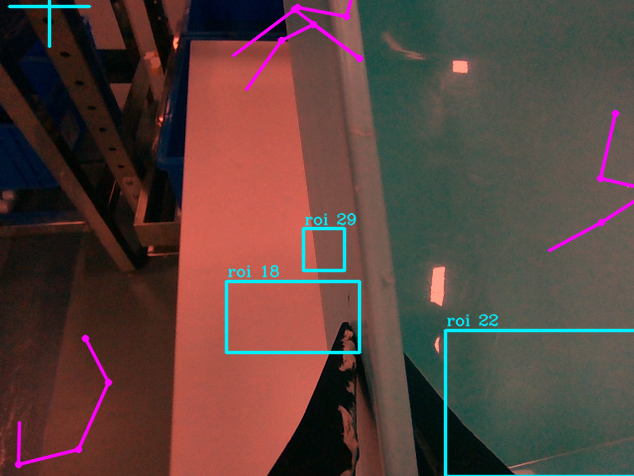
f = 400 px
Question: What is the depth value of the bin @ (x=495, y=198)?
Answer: I'd estimate 17.1 cm.

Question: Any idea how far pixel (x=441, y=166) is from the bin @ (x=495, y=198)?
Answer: 2.8 cm or so.

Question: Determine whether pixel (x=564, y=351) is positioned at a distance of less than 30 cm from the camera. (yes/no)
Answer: Yes

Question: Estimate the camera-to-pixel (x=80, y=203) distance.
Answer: The camera is 92.5 cm from pixel (x=80, y=203).

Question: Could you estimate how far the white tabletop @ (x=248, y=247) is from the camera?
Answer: Roughly 38.0 cm.

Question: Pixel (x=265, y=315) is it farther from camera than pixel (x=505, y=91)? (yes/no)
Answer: Yes

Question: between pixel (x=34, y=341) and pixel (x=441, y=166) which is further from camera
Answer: Pixel (x=34, y=341) lies farther out.

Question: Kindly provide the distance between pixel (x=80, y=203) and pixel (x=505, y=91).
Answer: I'd say 98.8 cm.

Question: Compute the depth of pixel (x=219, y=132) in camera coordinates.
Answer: It's roughly 45.1 cm from the lens.

